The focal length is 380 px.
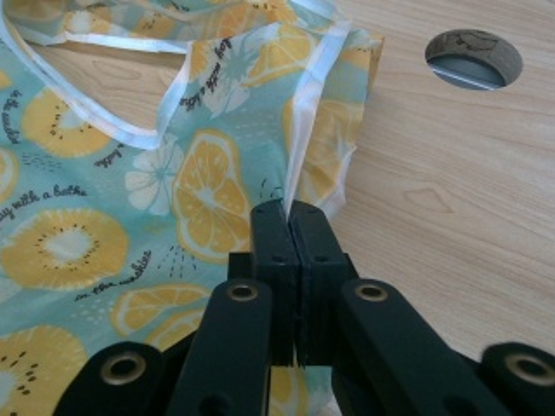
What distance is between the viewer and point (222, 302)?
6.8 centimetres

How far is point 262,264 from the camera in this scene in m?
0.08

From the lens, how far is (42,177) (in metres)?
0.18

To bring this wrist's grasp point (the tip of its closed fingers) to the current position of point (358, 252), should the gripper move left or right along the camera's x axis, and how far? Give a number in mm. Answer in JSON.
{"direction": "right", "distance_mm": 33}

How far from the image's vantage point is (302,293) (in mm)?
80

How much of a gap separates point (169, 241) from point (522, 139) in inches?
6.78

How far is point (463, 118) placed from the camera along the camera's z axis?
0.19 meters

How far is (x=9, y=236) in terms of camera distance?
165mm

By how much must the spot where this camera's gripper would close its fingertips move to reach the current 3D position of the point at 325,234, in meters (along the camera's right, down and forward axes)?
(0.011, 0.000, -0.021)

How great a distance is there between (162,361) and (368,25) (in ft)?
0.76

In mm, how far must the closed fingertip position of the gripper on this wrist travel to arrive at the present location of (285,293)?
35

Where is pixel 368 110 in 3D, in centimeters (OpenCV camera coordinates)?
(4.7, -5.1, 19.8)

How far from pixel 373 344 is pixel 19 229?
0.17 meters

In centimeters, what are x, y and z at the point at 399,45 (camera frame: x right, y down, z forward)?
(7.0, -9.3, 22.1)

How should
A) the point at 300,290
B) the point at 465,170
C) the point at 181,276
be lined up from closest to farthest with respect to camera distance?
the point at 300,290 < the point at 181,276 < the point at 465,170

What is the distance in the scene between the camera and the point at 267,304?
2.67 inches

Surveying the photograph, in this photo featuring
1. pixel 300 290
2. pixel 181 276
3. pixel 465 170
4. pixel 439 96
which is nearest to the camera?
pixel 300 290

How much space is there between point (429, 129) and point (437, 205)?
4.3 centimetres

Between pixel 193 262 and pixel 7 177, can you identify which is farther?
pixel 7 177

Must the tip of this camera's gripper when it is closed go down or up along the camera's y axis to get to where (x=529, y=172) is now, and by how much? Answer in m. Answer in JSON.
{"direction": "up", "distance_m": 0.022}

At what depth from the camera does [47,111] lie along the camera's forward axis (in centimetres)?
20.0

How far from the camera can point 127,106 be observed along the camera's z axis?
0.670 ft

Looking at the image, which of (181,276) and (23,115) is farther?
(23,115)

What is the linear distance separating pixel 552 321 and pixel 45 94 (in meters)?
0.26

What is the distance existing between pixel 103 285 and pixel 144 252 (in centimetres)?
2.2

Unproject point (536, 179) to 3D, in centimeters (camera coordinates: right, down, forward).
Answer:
(11.5, -1.3, 17.5)
